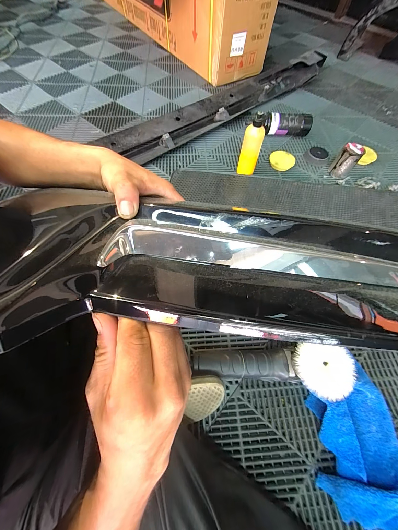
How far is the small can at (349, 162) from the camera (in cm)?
80.5
